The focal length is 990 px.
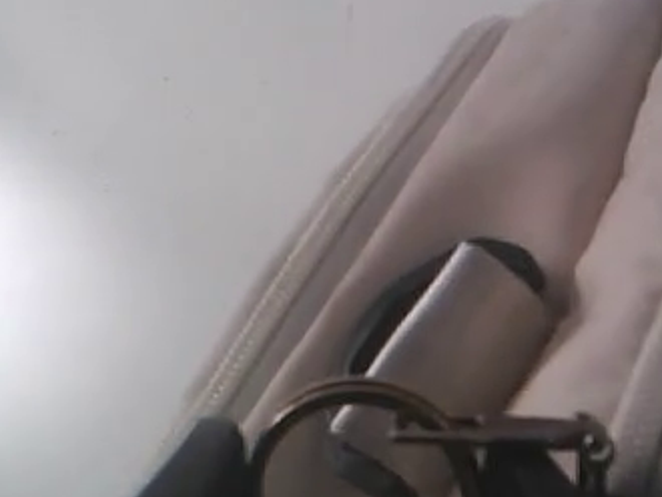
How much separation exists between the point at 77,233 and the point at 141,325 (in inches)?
3.63

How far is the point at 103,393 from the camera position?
1.523 feet

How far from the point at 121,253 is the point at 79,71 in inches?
7.30

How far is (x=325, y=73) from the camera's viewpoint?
527mm

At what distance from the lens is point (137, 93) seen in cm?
60.1

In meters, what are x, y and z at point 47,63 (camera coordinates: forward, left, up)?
(0.676, 0.191, 0.125)

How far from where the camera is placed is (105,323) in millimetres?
491

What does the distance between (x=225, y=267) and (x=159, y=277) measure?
39 mm

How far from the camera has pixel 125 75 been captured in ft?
2.035

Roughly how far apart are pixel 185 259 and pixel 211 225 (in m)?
0.022

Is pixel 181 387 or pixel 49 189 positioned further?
pixel 49 189

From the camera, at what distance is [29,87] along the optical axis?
66.6 cm

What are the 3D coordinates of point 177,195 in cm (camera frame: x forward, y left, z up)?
(52.4, 8.1, 2.8)

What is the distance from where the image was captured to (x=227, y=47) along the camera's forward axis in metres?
0.587

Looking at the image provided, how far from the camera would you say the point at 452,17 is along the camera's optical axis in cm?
50.6

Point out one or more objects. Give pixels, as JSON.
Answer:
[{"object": "silver metal fitting", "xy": [440, 333]}]
